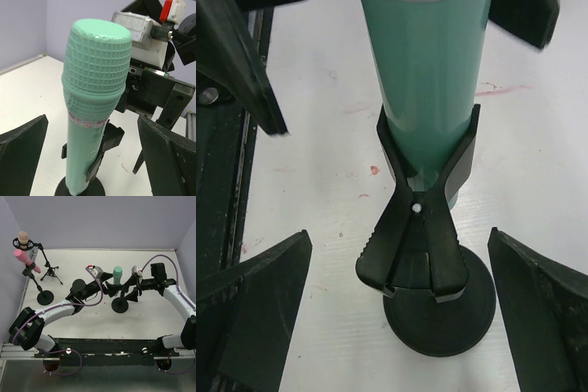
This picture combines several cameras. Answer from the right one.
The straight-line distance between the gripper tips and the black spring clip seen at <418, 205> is 30 mm.
